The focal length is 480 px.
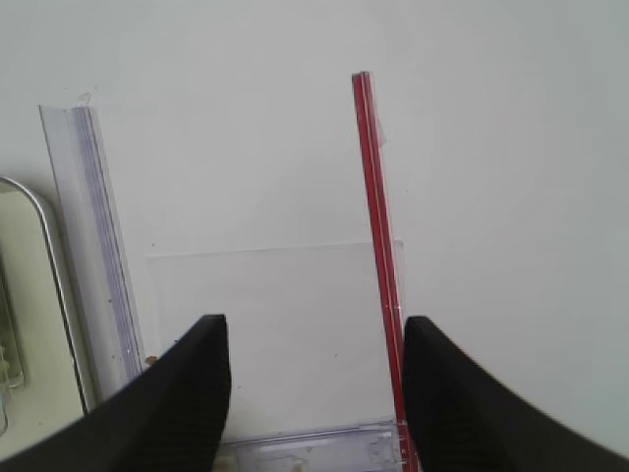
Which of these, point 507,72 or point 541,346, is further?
point 541,346

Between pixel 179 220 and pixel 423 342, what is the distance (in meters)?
0.219

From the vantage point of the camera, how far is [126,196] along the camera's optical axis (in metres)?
0.289

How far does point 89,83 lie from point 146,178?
6.3cm

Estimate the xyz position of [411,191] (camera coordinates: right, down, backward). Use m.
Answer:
(0.057, -0.018, -0.288)

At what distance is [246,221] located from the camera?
291 millimetres

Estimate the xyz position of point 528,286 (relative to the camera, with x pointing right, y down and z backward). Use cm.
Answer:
(12.9, 4.0, -29.6)

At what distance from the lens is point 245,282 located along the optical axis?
0.971 feet

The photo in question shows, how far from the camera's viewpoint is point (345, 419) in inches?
12.10

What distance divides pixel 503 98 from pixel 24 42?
10.96 inches

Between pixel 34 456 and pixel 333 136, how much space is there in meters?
0.239

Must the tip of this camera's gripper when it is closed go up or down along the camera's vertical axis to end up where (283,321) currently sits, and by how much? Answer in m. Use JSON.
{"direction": "down", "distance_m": 0.029}

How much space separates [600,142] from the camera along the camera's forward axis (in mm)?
284

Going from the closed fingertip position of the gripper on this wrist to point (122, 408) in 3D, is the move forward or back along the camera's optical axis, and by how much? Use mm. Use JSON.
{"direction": "back", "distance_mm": 41}

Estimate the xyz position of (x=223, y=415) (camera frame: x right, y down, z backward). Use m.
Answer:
(-0.022, 0.046, -0.114)

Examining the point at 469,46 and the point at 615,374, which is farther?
the point at 615,374

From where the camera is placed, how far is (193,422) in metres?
0.091

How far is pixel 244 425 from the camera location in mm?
308

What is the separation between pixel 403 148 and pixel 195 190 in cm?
12.7

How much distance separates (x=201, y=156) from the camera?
0.286 meters

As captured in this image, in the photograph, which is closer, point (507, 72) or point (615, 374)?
point (507, 72)

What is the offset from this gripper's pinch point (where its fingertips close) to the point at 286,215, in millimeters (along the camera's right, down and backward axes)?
(-18, -36, -171)

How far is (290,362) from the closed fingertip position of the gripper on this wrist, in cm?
19.2

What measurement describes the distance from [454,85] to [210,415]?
23.8 cm

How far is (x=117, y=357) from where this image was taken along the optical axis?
30.2 cm
